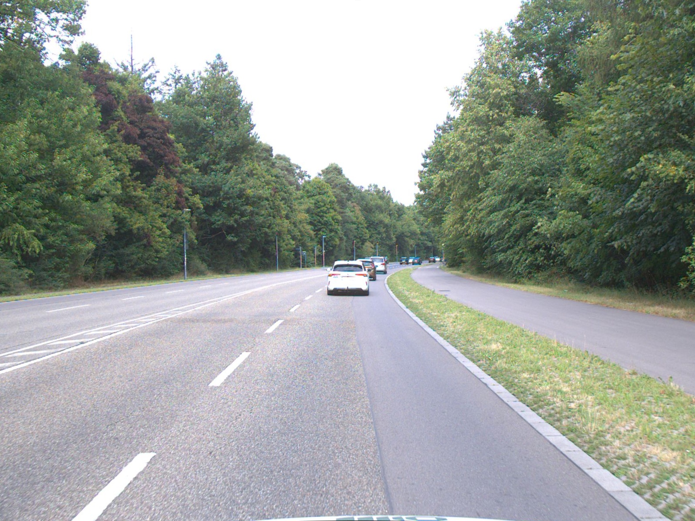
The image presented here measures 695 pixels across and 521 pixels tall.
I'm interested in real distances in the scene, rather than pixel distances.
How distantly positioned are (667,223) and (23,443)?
16955 mm

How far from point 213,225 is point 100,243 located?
3301cm

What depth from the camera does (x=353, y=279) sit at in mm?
28243

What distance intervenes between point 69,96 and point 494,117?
2588 centimetres

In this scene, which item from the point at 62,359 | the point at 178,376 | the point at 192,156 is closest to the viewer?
the point at 178,376

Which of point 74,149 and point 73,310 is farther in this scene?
point 74,149

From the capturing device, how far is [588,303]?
21469 millimetres

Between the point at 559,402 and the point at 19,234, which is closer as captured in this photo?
the point at 559,402

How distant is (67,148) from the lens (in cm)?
3994

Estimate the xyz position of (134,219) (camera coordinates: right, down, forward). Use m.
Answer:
(-13.98, -2.57, 46.05)

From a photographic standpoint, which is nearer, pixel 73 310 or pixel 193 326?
pixel 193 326

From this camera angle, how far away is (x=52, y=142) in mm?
38836

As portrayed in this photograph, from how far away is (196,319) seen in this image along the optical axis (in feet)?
57.7

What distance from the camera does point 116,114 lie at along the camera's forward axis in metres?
49.8

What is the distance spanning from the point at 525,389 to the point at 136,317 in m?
12.5

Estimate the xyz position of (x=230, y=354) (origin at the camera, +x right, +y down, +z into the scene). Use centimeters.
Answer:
(-183, 140, 1106)

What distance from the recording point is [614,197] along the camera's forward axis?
69.4ft

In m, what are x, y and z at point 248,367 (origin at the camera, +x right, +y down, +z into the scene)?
(-1.37, 1.41, 9.74)

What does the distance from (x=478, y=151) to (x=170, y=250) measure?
2393 cm

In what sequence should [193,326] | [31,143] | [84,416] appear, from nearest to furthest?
[84,416] → [193,326] → [31,143]

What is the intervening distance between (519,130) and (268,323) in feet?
93.0

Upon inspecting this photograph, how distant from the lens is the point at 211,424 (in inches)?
254

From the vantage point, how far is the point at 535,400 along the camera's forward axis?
24.6 feet
